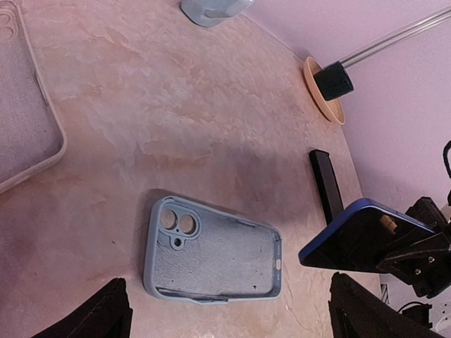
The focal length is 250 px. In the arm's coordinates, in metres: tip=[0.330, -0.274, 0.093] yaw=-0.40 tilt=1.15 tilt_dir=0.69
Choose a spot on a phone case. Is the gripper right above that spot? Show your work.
Phone case: pixel (212, 253)
Spot straight below the gripper: (138, 288)
Error right in the picture ≈ 0.066 m
Error up in the picture ≈ 0.032 m
Picture right, in the arm's axes = (cos(yaw), sin(yaw)) = (cos(-0.40), sin(-0.40)) = (0.921, -0.389)
Picture up, in the arm's axes = (-sin(yaw), cos(yaw)) = (0.389, 0.921)
Move = error right × picture right + error up × picture up = 0.066 × (0.921, -0.389) + 0.032 × (0.389, 0.921) = (0.073, 0.004) m
Goal = tip + move = (0.330, -0.274) + (0.073, 0.004) = (0.403, -0.270) m
Length of the move = √(0.073² + 0.004²) = 0.073 m
Lined up (within 0.02 m)? 0.073 ≥ 0.02, so no
